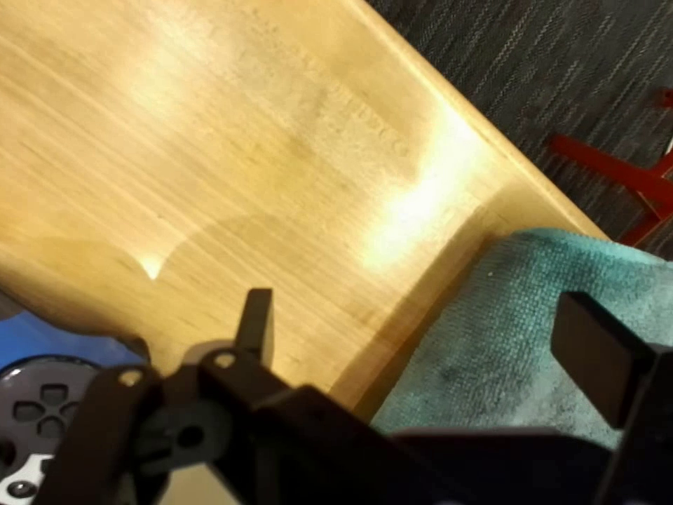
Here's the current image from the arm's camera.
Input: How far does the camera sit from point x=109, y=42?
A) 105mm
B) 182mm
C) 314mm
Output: B
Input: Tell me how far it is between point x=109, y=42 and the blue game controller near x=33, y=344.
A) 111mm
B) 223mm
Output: A
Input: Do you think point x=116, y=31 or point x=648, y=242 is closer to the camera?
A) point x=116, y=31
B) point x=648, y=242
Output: A
